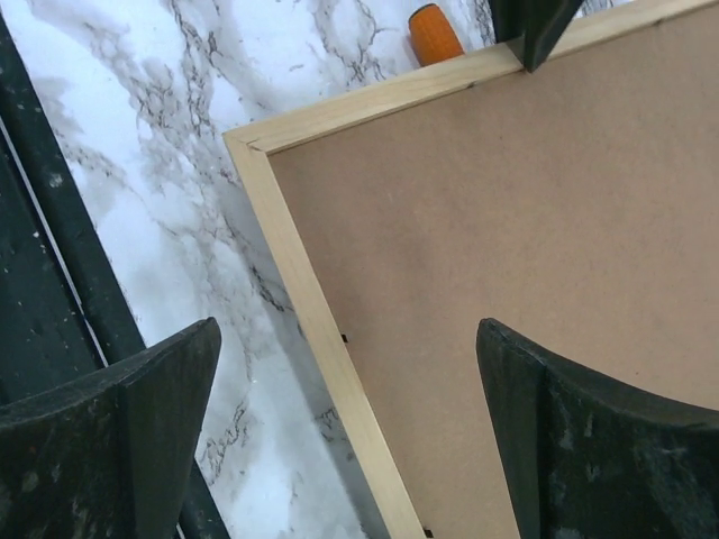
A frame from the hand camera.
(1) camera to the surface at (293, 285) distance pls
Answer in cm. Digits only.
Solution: 20.3
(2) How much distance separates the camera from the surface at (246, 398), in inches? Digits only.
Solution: 9.1
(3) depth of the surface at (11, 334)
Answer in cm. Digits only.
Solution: 21.0
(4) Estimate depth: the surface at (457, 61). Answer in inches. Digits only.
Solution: 9.0
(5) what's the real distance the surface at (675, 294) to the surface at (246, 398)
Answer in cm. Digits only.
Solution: 25.0
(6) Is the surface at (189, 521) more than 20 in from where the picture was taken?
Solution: no
